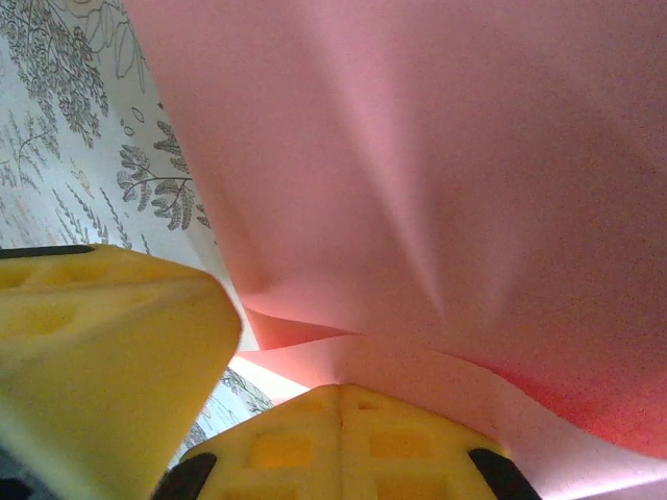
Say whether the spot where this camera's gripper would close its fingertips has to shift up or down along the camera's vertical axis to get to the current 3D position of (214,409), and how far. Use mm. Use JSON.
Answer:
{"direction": "down", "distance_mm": 31}

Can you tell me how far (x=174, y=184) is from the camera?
0.353 feet

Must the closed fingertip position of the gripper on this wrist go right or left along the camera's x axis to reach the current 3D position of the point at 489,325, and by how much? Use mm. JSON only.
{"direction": "right", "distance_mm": 21}

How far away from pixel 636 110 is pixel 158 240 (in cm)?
12.7

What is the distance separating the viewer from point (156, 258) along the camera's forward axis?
0.088 meters

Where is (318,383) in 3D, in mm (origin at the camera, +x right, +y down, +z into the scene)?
(-4, 32, 98)

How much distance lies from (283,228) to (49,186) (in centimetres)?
18.1

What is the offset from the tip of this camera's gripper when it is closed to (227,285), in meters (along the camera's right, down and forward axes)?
(-0.031, -0.026, 0.017)

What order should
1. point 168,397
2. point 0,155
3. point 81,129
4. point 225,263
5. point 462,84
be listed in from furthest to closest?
point 0,155 > point 81,129 > point 225,263 > point 168,397 > point 462,84

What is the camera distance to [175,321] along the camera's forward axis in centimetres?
6.9

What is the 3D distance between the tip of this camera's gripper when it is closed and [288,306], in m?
0.026

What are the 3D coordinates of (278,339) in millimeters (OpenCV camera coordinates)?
(-15, 22, 102)

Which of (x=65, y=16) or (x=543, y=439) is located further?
(x=65, y=16)

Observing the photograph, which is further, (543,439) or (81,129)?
(81,129)

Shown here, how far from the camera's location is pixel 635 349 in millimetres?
46

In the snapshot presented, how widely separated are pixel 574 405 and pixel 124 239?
0.154 m

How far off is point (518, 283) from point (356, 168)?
28 mm

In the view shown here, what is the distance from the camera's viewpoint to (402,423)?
0.234 feet

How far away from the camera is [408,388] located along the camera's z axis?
0.250ft

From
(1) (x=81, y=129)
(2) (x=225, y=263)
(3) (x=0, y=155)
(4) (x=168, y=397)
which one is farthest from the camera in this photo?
(3) (x=0, y=155)

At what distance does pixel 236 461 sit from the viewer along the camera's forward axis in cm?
6.0

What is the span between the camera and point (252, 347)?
0.115 metres

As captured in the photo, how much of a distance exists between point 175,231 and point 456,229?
91mm

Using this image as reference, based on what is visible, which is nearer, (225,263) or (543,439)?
(543,439)

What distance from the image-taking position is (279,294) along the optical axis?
0.305 ft

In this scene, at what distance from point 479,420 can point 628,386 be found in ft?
0.080

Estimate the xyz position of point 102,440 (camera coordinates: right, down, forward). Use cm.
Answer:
(-3.4, 2.8, 5.8)
